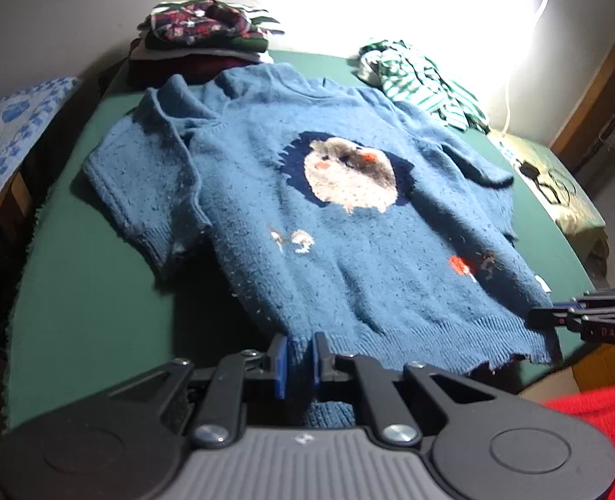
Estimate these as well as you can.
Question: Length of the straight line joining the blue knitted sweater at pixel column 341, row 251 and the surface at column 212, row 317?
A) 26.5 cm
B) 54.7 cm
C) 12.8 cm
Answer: C)

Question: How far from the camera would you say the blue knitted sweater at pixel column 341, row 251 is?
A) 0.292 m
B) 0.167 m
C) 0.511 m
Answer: A)

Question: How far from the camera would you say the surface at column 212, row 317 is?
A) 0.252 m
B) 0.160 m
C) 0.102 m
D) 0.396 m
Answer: A)

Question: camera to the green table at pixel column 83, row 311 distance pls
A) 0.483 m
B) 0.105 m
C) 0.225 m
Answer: C)

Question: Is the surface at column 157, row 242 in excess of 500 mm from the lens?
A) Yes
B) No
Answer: B)

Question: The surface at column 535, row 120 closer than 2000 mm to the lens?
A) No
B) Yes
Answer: B)

